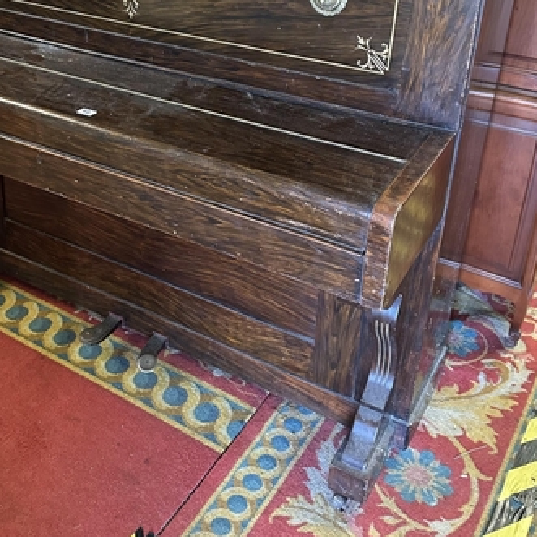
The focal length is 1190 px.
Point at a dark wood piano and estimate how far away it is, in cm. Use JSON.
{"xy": [195, 90], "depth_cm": 262.9}
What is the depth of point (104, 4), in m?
2.780
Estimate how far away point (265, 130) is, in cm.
245.3
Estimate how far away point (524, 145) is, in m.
2.985
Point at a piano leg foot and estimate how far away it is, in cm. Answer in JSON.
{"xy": [369, 419], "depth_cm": 271.3}
